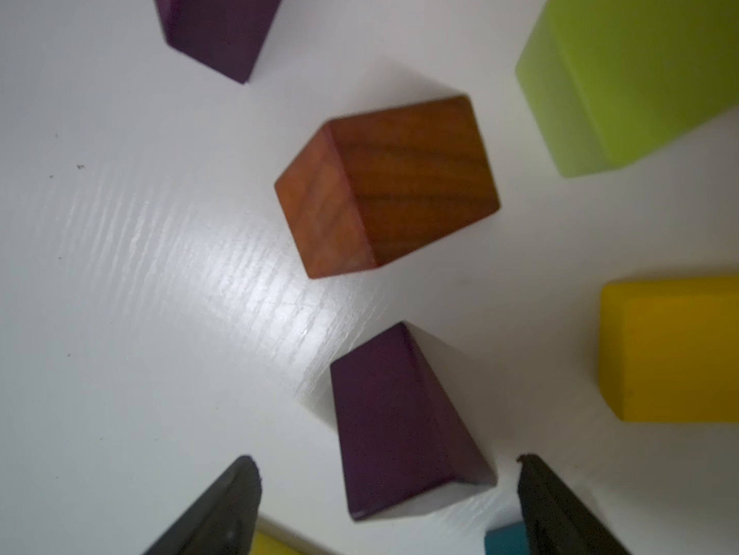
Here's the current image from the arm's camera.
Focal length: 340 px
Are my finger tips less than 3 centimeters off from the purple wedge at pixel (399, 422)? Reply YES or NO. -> YES
